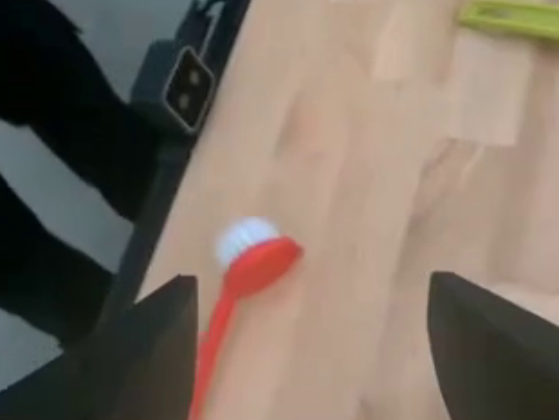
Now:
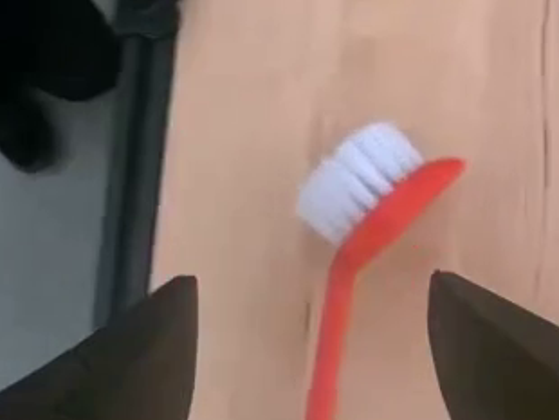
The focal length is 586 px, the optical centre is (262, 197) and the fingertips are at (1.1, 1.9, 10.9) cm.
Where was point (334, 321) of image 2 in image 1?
[218, 325]
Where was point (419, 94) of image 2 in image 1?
[295, 214]
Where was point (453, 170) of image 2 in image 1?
[296, 250]
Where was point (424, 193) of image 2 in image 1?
[279, 259]
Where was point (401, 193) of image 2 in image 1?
[262, 252]
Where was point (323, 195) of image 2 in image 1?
[224, 244]
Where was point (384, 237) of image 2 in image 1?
[257, 280]
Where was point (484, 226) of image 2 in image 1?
[314, 287]
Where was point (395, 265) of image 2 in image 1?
[265, 301]
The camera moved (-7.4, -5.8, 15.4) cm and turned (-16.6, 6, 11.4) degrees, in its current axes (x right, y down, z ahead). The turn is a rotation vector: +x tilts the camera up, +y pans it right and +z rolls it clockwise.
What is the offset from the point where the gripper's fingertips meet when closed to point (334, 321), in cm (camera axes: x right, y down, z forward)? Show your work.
In image 1: (218, 325)
Lens distortion: small
Without the rotation = (218, 325) rotated by (16.6, -6, -11.4) degrees = (166, 167)
Disparity in x = 166 - 334 = -168 px
Pixels from centre = 166 - 262 = -96 px
Depth = (focal length * move right - pixels from centre * move ahead) / disparity = (586 * (-7.4) - (-96) * 15.4) / (-168) = (-4336.4 - (-1478.4)) / (-168) = -2858 / (-168) = 17.0 cm
Right of the camera = (x - centre x) * depth / focal length = (334 - 262) * 17.0 / 586 = 2.1 cm
Down from the camera = (y - centre y) * depth / focal length = (321 - 197) * 17.0 / 586 = 3.6 cm
From the fingertips = (right, down, depth) - fingertips = (2.1, 3.6, 17.0) - (1.1, 1.9, 10.9) = (1.0, 1.7, 6.1) cm
Would closing now pinch that exact spot? no
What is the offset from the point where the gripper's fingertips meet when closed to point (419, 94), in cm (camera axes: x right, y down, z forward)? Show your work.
In image 1: (295, 214)
Lens distortion: small
Without the rotation = (295, 214) rotated by (16.6, -6, -11.4) degrees = (219, 41)
Disparity in x = 219 - 419 = -200 px
Pixels from centre = 219 - 262 = -43 px
Depth = (focal length * move right - pixels from centre * move ahead) / disparity = (586 * (-7.4) - (-43) * 15.4) / (-200) = (-4336.4 - (-662.2)) / (-200) = -3674.2 / (-200) = 18.4 cm
Right of the camera = (x - centre x) * depth / focal length = (419 - 262) * 18.4 / 586 = 4.9 cm
Down from the camera = (y - centre y) * depth / focal length = (94 - 197) * 18.4 / 586 = -3.2 cm
From the fingertips = (right, down, depth) - fingertips = (4.9, -3.2, 18.4) - (1.1, 1.9, 10.9) = (3.8, -5.1, 7.5) cm
Would closing now pinch that exact spot? no
